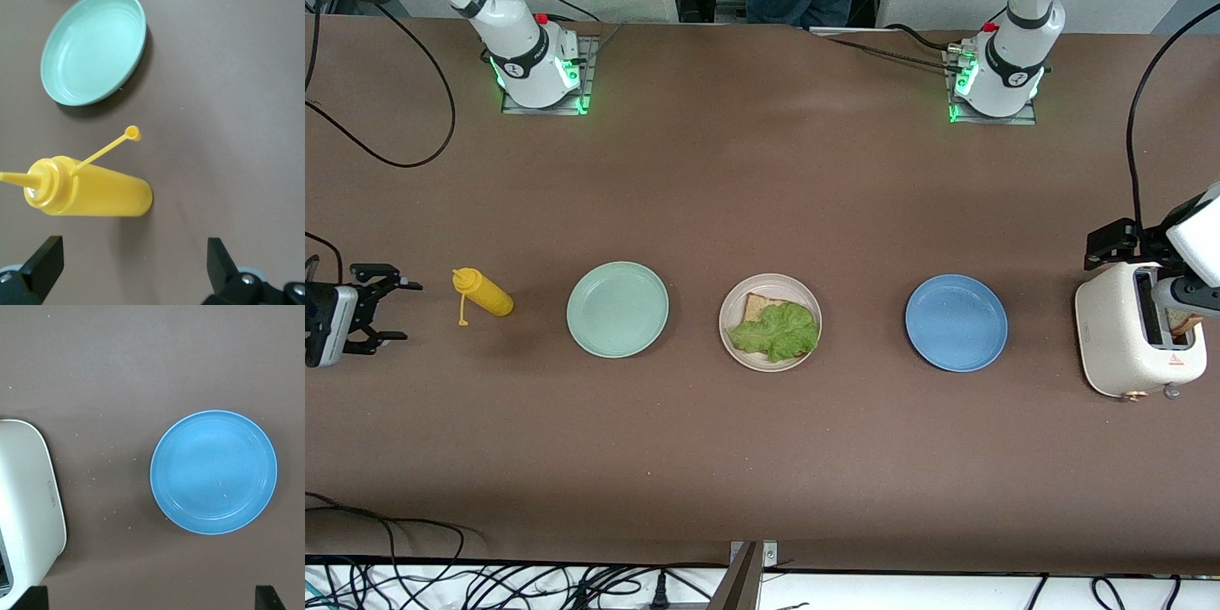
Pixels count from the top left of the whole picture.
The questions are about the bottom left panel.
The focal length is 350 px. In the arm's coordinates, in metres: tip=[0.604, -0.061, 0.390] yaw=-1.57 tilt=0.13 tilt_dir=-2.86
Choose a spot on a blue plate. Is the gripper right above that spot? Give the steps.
Blue plate: pixel (213, 473)
Where the gripper would land: (159, 448)
Error right in the image ≈ 0.085 m
Error up in the image ≈ -0.045 m
Image right, in the arm's axes = (cos(yaw), sin(yaw)) = (cos(-1.57), sin(-1.57)) = (0.001, -1.000)
Image up, in the arm's axes = (-sin(yaw), cos(yaw)) = (1.000, 0.001)
Move = error right * image right + error up * image up = 0.085 * (0.001, -1.000) + (-0.045) * (1.000, 0.001) = (-0.045, -0.085) m
New position = tip + move = (0.604, -0.061) + (-0.045, -0.085) = (0.559, -0.146) m
Length of the move = sqrt((-0.045)^2 + (-0.085)^2) = 0.096 m
Lined up (within 0.02 m)? 0.096 >= 0.02, so no
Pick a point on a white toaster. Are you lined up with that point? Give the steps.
White toaster: pixel (0, 484)
Where the gripper would land: (159, 448)
Error right in the image ≈ -0.178 m
Error up in the image ≈ -0.013 m
Image right, in the arm's axes = (cos(yaw), sin(yaw)) = (cos(-1.57), sin(-1.57)) = (0.001, -1.000)
Image up, in the arm's axes = (-sin(yaw), cos(yaw)) = (1.000, 0.001)
Move = error right * image right + error up * image up = -0.178 * (0.001, -1.000) + (-0.013) * (1.000, 0.001) = (-0.013, 0.178) m
New position = tip + move = (0.604, -0.061) + (-0.013, 0.178) = (0.591, 0.117) m
Length of the move = sqrt((-0.013)^2 + 0.178^2) = 0.178 m
Lined up (within 0.02 m)? 0.178 >= 0.02, so no
